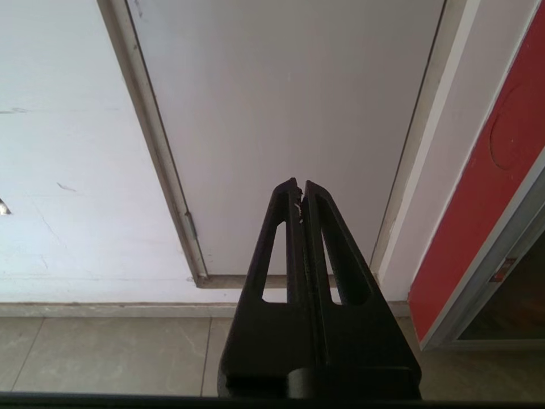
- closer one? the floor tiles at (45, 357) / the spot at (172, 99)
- The spot at (172, 99).
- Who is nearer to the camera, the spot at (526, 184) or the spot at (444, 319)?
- The spot at (526, 184).
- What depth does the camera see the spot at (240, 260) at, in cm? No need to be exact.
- 111cm.
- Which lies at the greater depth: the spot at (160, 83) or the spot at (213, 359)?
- The spot at (213, 359).
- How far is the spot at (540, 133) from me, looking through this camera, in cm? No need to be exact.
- 56cm.
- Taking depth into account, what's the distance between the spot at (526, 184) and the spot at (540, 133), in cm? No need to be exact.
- 8cm.
